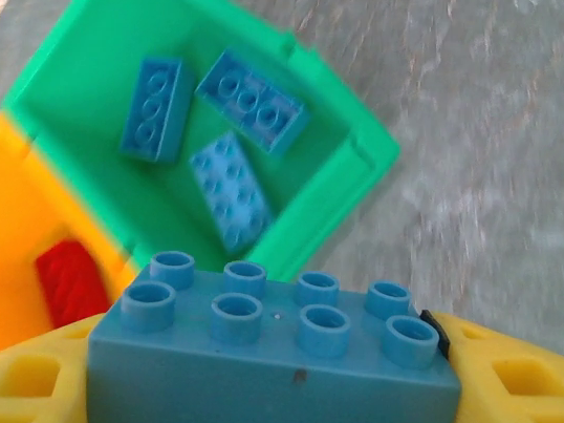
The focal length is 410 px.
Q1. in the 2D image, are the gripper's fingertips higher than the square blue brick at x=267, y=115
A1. no

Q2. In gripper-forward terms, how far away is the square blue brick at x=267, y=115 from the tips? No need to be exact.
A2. about 6 inches

